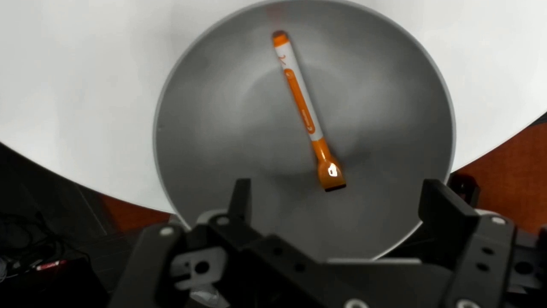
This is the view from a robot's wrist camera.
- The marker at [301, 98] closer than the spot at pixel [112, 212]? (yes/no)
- yes
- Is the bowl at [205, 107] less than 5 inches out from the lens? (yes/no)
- no
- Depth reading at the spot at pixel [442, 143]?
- 7.2 inches
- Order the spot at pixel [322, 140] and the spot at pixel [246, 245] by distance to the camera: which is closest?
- the spot at pixel [246, 245]
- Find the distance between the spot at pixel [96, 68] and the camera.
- 8.7 inches
